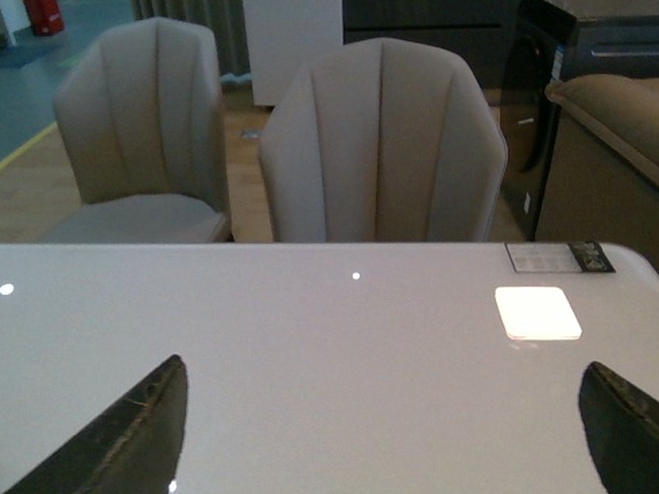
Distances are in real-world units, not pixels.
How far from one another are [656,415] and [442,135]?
961 millimetres

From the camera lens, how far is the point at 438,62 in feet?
3.23

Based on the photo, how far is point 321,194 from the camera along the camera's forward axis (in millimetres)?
1042

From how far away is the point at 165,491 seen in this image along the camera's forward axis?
0.09 metres

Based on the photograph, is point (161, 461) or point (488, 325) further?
point (488, 325)

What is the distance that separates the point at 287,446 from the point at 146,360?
0.711 ft

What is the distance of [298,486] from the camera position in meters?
0.47

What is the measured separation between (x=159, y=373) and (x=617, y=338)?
66.0cm

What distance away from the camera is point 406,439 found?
1.679 feet

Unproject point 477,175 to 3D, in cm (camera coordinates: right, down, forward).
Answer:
(26.6, -12.8, 96.1)

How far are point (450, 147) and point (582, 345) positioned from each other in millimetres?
480

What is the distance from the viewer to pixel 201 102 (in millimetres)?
1299

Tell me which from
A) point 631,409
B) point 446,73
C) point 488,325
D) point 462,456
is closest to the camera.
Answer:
point 631,409

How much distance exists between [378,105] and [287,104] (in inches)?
6.68

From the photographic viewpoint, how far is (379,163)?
1045mm

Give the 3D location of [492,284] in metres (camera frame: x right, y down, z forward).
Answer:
(0.224, 0.052, 0.731)

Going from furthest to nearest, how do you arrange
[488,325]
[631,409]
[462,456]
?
[488,325] > [462,456] > [631,409]

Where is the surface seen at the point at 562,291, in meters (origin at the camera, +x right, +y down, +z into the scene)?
(0.313, 0.060, 0.712)

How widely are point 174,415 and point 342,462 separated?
17.02 inches

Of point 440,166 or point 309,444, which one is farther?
point 440,166

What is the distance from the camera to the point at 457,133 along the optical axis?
97.7 cm

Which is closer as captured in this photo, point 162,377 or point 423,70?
point 162,377

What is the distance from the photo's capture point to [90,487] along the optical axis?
0.221 ft
